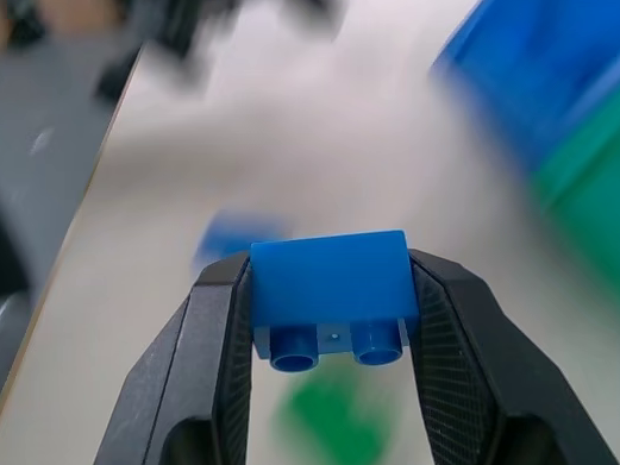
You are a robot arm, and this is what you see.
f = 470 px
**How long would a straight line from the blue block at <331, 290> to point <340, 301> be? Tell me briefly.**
I'd say 0.3 cm.

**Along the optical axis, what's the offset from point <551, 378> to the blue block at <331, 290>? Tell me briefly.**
Around 3.0 cm, I think.

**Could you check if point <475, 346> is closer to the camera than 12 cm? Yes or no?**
yes

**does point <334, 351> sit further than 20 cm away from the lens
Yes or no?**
no

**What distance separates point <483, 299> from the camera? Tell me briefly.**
It's roughly 7.4 cm from the lens.

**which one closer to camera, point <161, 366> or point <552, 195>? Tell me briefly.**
Point <161, 366> is closest.

